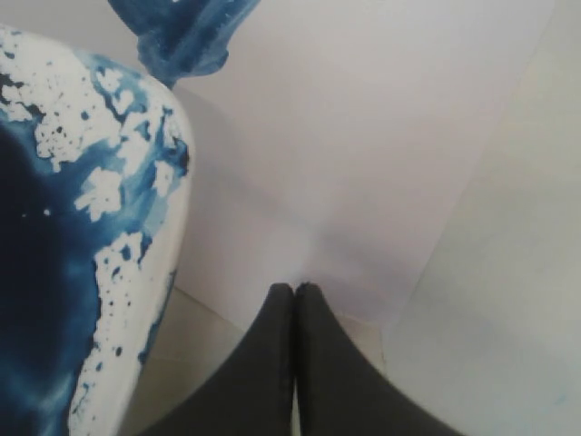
Not the pixel distance, the real one: how far is the spot at (306, 105) from the spot at (244, 201)?
1.7 inches.
Note to self: check how much farther the spot at (244, 201) is from the camera than the spot at (320, 367).
2.6 inches.
Can you estimate how far the spot at (320, 367) is from the spot at (416, 151)?
3.8 inches.
Between the spot at (44, 386) and the spot at (306, 105), which is further from where the shot was taken?
The spot at (306, 105).
Is the spot at (229, 19) nearer than 20 inches to the camera or not?
Yes.
Which has the larger depth value, the spot at (416, 151) or the spot at (393, 380)?
The spot at (416, 151).
